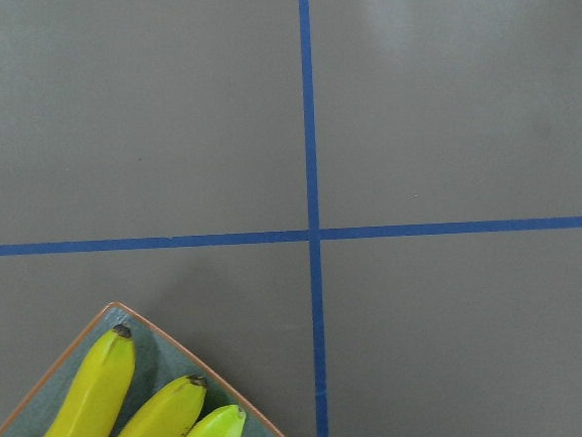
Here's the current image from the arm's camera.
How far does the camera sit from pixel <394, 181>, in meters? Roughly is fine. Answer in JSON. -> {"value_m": 0.44}
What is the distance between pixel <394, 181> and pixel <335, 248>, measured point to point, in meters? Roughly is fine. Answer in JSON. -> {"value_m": 0.08}
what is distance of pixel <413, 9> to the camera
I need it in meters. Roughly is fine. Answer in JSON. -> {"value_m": 0.47}
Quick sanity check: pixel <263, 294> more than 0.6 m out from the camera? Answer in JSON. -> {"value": false}
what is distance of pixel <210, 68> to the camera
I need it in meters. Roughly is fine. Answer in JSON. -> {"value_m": 0.47}
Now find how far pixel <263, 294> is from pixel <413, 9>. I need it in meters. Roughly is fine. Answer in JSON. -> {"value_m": 0.32}
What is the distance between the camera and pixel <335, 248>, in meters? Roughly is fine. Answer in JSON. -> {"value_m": 0.43}
